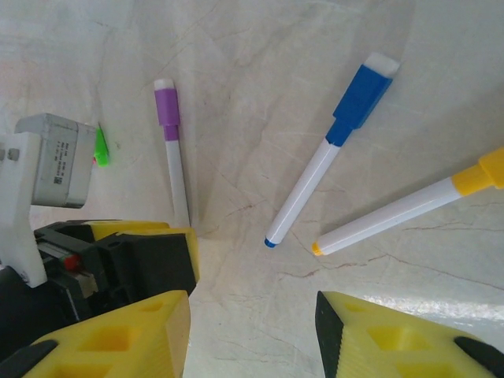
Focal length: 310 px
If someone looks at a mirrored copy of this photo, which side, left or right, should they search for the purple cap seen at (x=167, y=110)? right
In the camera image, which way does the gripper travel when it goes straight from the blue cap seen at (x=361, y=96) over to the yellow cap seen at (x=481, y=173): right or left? right
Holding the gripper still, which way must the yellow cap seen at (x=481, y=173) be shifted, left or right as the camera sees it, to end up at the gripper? left
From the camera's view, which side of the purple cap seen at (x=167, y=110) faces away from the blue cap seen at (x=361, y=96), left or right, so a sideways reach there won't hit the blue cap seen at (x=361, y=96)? left
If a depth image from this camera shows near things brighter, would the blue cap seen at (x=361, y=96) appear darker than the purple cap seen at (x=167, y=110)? no
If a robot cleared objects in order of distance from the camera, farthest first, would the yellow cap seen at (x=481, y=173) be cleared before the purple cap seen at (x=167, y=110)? no
